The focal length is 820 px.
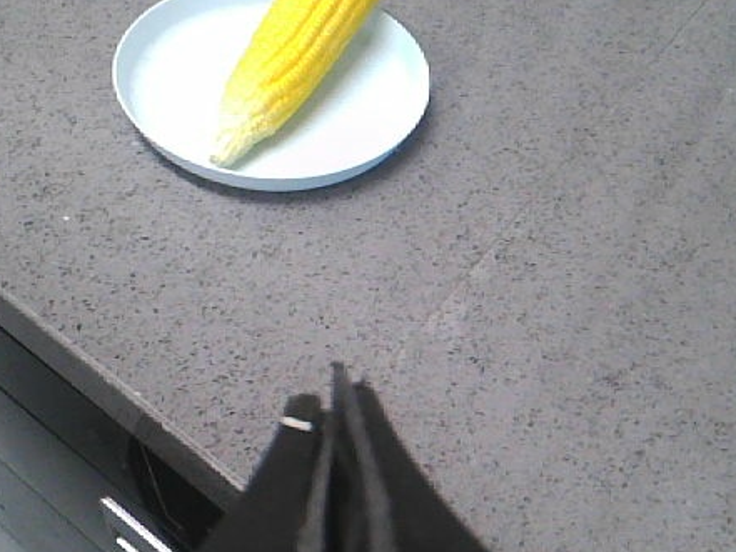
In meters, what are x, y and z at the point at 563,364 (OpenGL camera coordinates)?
(0.091, -0.041, -0.393)

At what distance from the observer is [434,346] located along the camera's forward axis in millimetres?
390

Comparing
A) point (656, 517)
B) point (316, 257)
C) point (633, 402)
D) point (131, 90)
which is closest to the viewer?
point (656, 517)

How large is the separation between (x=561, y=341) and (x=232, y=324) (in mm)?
156

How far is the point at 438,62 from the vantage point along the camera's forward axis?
20.40 inches

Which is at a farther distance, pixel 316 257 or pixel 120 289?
pixel 316 257

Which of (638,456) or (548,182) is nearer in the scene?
(638,456)

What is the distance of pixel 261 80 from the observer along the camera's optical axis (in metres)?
0.43

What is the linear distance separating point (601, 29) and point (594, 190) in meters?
0.16

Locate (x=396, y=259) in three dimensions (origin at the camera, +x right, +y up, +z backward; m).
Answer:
(0.014, 0.009, -0.419)

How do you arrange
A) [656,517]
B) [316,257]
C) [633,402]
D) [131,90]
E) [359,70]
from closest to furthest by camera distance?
[656,517], [633,402], [316,257], [131,90], [359,70]

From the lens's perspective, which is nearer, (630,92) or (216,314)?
(216,314)

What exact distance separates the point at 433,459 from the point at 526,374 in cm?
6.4

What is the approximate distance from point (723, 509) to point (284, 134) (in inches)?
11.05

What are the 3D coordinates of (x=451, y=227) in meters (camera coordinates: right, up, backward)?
(0.044, 0.026, -0.435)

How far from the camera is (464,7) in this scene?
55.8 centimetres

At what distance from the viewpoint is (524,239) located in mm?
436

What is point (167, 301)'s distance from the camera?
38.7cm

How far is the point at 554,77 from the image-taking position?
1.713 feet

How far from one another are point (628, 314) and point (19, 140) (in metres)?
0.33

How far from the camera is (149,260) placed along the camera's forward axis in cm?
40.0

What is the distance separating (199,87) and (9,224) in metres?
0.14

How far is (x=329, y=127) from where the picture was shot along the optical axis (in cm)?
46.6
